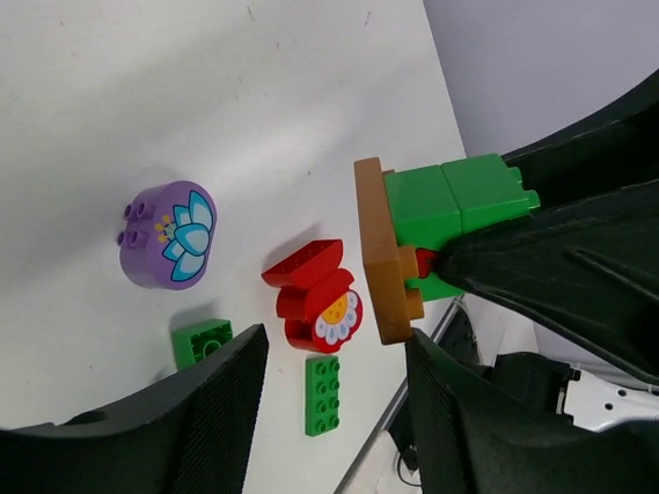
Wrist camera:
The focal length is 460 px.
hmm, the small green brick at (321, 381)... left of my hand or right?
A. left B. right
A
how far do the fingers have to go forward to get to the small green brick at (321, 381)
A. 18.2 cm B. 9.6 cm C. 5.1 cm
B
